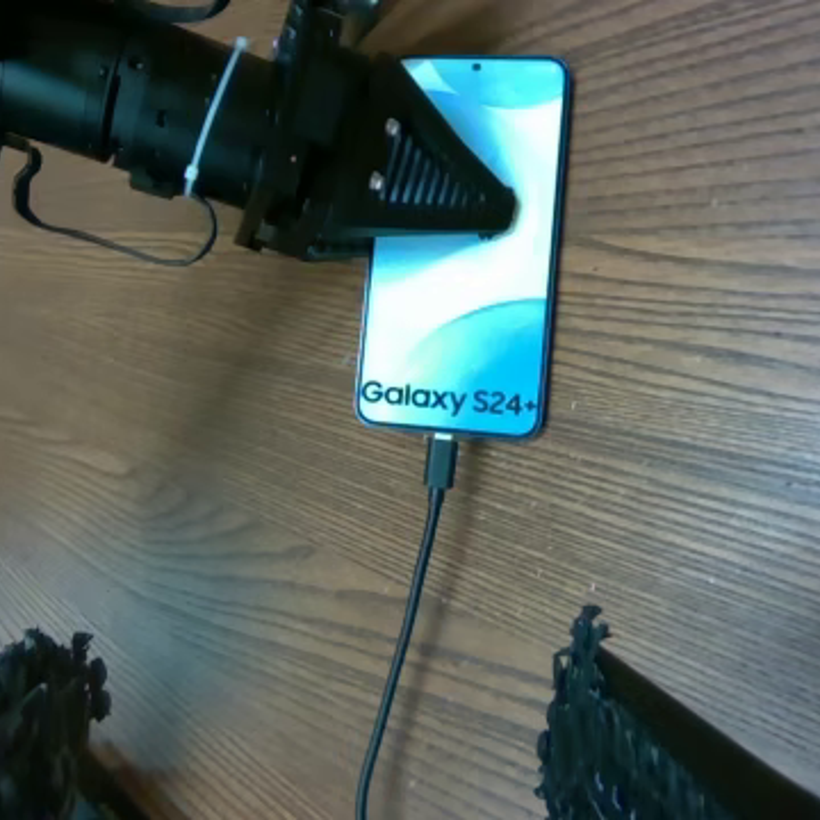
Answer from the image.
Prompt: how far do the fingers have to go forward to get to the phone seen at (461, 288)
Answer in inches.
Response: 9.2 in

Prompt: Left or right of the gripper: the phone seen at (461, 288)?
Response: right

